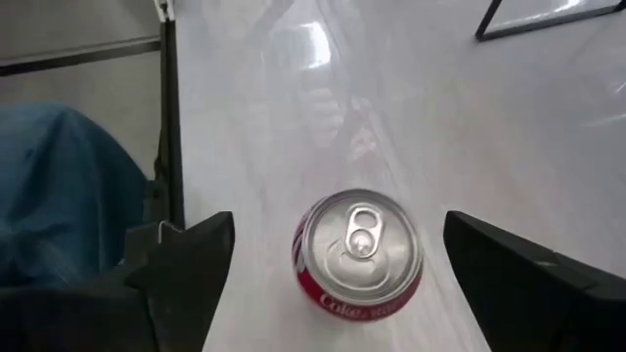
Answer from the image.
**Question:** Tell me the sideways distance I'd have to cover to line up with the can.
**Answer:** Right: 0.011 metres.

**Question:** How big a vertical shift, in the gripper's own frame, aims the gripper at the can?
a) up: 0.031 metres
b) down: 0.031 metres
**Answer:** b) down: 0.031 metres

